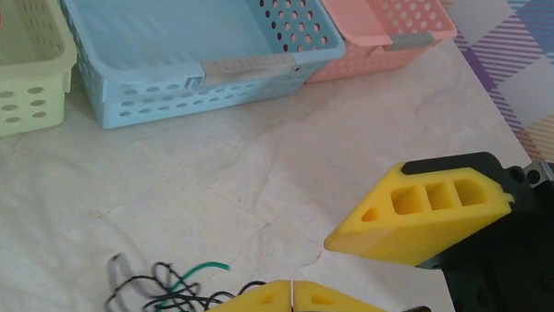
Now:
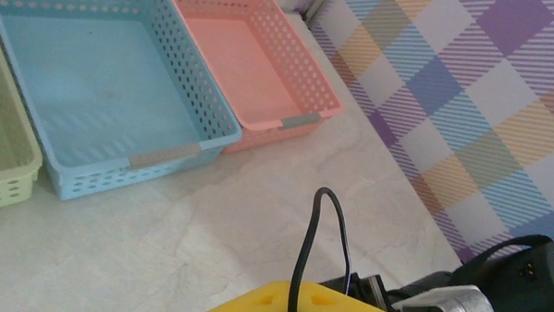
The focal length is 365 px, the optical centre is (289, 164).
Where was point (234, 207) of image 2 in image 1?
[323, 153]
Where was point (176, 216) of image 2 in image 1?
[252, 159]
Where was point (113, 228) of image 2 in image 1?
[173, 170]
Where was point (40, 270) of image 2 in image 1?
[78, 224]
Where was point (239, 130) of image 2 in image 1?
[340, 42]
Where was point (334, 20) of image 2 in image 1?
out of view
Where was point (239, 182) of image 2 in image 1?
[326, 121]
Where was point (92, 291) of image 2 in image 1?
[149, 255]
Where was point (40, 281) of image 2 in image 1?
[79, 239]
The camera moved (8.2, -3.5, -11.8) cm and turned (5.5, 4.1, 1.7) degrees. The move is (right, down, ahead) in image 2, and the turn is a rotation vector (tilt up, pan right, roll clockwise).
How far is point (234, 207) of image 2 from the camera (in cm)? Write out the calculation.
In image 1: (323, 153)
Lens distortion: small
With the camera's turn undone = (323, 153) rotated by (-5.5, -4.1, -1.7) degrees = (297, 187)
Shift in x = 297 - 234 = 63 px
Pixels from centre = 297 - 289 = 8 px
Depth = (focal length * move right - pixels from centre * move ahead) / shift = (365 * 8.2 - 8 * (-11.8)) / 63 = (2993 - (-94.4)) / 63 = 3087.4 / 63 = 49.0 cm
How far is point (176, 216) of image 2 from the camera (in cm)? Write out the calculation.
In image 1: (252, 159)
Lens distortion: small
With the camera's turn undone = (252, 159) rotated by (-5.5, -4.1, -1.7) degrees = (226, 196)
Shift in x = 226 - 176 = 50 px
Pixels from centre = 226 - 289 = -63 px
Depth = (focal length * move right - pixels from centre * move ahead) / shift = (365 * 8.2 - (-63) * (-11.8)) / 50 = (2993 - 743.4) / 50 = 2249.6 / 50 = 45.0 cm
